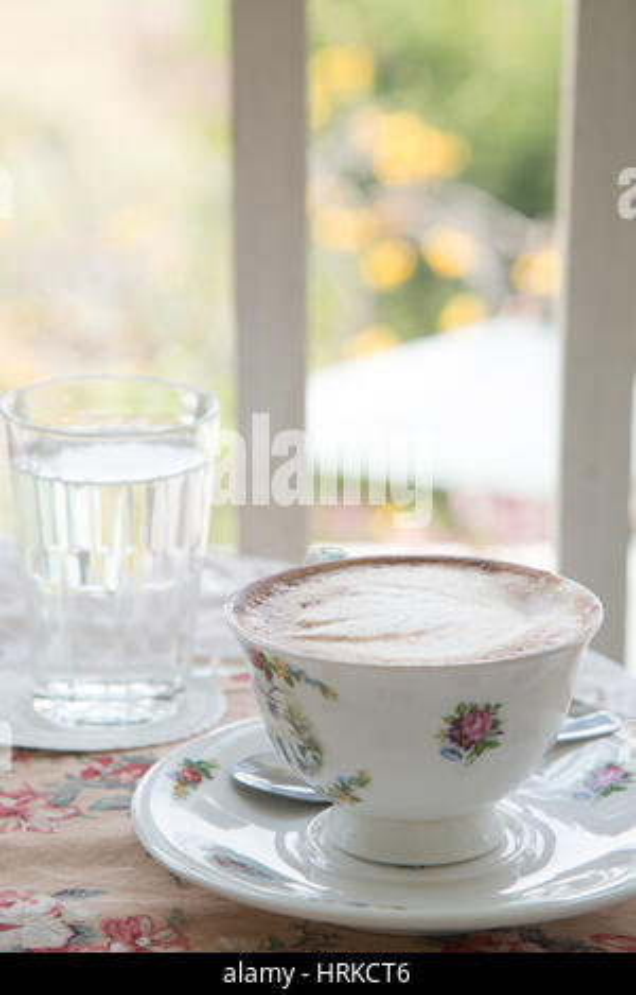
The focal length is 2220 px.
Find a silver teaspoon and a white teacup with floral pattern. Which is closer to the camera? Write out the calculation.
Silver teaspoon: at (295, 790), depth ≈ 63.4 cm
White teacup with floral pattern: at (414, 730), depth ≈ 57.2 cm
Comparison: 57.2 < 63.4
Closer to the camera: white teacup with floral pattern
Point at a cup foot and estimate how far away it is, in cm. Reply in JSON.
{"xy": [414, 836], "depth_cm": 59.3}
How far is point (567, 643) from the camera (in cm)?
57.9
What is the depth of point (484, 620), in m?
0.601
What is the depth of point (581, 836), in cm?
60.3
